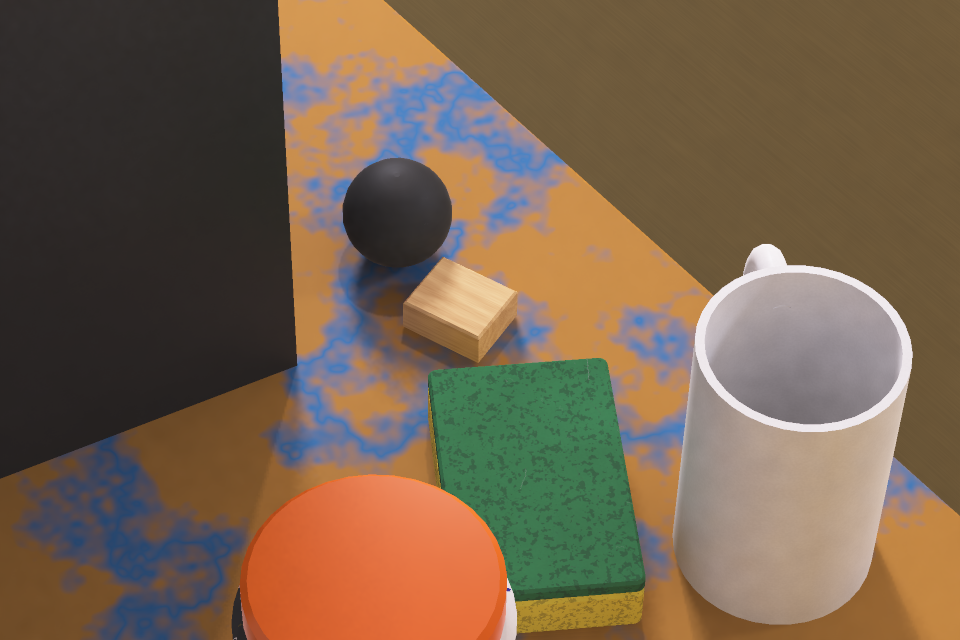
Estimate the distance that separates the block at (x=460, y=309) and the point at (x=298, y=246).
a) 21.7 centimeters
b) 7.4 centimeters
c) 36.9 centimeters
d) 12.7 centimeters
b
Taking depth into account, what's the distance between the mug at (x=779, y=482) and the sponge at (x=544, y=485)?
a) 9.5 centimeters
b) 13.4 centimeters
a
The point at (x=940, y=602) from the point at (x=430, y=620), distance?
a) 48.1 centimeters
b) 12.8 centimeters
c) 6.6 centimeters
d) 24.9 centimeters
d
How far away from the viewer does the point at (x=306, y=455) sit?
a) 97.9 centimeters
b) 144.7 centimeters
a
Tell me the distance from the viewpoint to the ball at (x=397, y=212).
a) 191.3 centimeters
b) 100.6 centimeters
b
